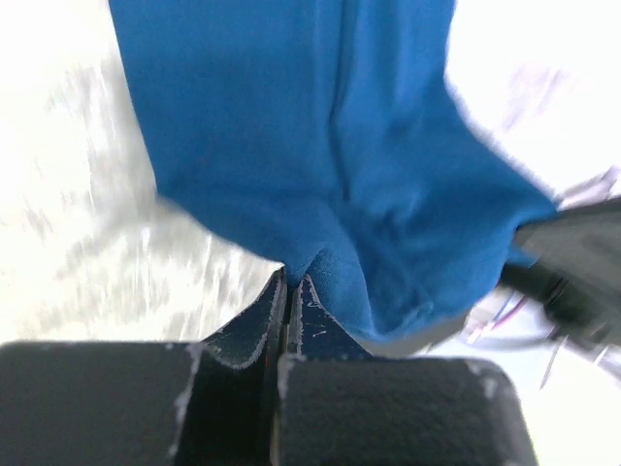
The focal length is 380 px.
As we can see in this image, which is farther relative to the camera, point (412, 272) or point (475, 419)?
point (412, 272)

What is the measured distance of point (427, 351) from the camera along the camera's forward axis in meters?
0.438

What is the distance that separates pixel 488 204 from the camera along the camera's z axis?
0.708ft

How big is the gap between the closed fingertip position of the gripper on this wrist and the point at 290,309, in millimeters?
42

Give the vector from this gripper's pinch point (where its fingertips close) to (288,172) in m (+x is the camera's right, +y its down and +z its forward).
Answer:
(-0.006, -0.055, 0.078)

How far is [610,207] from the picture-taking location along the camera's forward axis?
0.630 feet

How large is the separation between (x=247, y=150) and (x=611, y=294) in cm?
21.1

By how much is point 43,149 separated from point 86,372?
0.575 ft

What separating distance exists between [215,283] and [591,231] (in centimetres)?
21.4

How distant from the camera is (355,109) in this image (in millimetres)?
241

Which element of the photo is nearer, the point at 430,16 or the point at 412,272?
the point at 412,272

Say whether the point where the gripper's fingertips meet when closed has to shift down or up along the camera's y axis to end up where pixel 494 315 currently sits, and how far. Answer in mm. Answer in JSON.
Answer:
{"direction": "down", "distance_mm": 90}

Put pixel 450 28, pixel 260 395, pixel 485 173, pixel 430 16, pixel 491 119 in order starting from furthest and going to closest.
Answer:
1. pixel 491 119
2. pixel 450 28
3. pixel 430 16
4. pixel 485 173
5. pixel 260 395

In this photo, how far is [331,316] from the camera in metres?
0.098

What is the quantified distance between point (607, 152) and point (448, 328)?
356 mm

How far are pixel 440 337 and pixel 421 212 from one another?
0.855 feet

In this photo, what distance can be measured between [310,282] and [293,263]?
13 mm

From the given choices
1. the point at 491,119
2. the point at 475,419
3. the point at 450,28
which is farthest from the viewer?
the point at 491,119

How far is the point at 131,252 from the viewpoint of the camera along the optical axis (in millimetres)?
207

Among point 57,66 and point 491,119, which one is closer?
point 57,66

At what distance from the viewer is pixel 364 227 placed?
0.231 meters

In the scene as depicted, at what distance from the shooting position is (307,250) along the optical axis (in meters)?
0.144

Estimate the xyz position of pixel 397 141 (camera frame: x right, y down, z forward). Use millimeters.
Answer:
(61, -65, 262)

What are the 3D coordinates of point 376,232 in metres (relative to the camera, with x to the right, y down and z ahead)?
(0.041, -0.002, 0.232)

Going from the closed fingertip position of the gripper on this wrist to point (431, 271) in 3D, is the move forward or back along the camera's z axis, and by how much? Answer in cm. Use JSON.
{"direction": "forward", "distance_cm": 5.6}

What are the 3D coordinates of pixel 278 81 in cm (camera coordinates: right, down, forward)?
(-1.7, -8.5, 20.9)

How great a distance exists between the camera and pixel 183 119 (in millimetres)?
189
